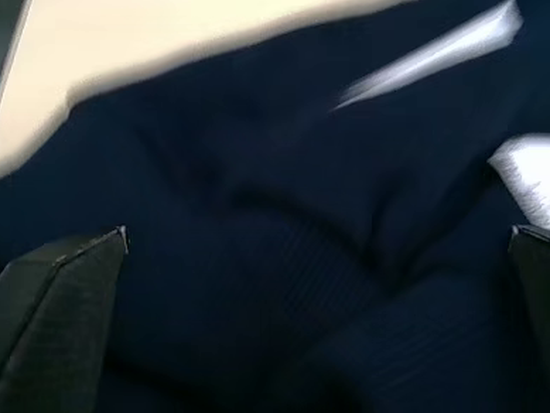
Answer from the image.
Prompt: How distant is point 146,385 from point 225,144? I need it in cm. Roughly is fine. Reply in plain English.
Response: The straight-line distance between point 225,144 and point 146,385 is 6 cm.

Prompt: I want to know how far the dark fabric at 296,327 is from the camera. I need it in cm. Roughly is fine. Reply in plain English.
Response: Looking through the camera, the dark fabric at 296,327 is about 10 cm away.

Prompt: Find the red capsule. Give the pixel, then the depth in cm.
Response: I can't see the red capsule here.

